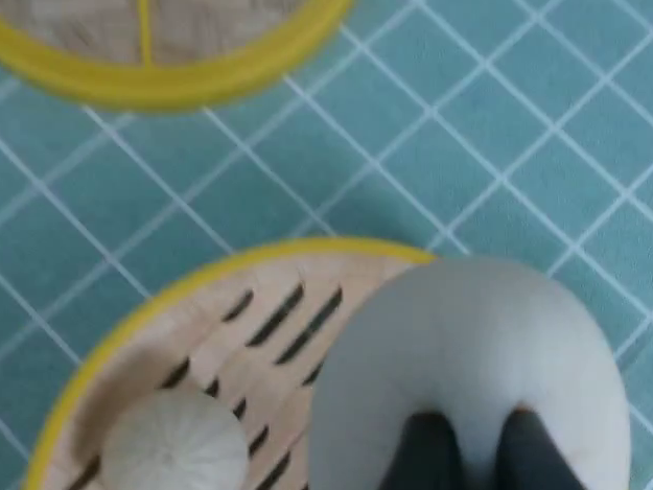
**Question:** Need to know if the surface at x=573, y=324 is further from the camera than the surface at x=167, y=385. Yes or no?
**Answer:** No

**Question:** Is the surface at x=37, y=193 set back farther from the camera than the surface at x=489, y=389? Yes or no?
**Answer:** Yes

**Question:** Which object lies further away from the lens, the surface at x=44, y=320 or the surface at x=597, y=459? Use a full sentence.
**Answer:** Comparing the surface at x=44, y=320 with the surface at x=597, y=459, the object at greater depth is the surface at x=44, y=320.

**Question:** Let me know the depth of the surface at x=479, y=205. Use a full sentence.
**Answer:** The camera sees the surface at x=479, y=205 at a depth of 45.5 centimeters.

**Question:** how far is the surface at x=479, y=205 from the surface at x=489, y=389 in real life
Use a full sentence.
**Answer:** The surface at x=489, y=389 and the surface at x=479, y=205 sit about 35.1 centimeters from each other.

